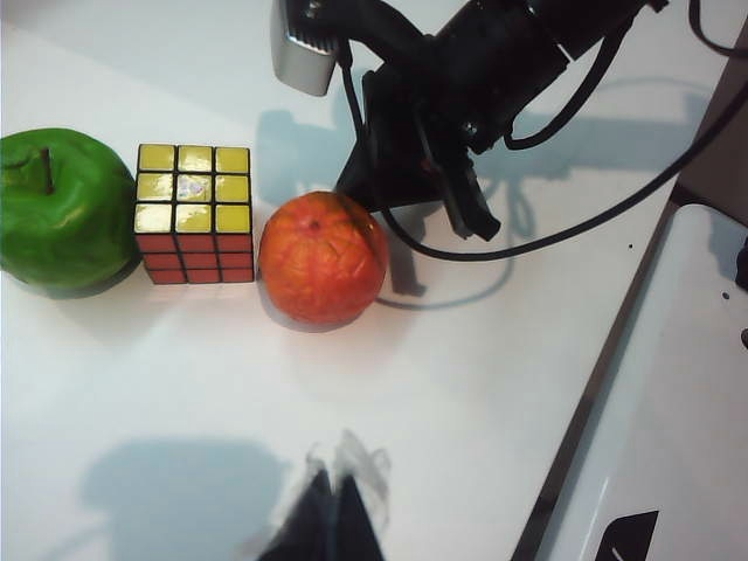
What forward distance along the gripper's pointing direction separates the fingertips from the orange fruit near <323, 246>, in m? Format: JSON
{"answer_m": 0.175}
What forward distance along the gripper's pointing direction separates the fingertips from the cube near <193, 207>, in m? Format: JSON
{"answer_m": 0.192}
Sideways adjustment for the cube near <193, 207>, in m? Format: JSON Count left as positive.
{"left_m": 0.090}
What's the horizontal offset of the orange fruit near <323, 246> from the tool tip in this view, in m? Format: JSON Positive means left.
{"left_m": 0.023}
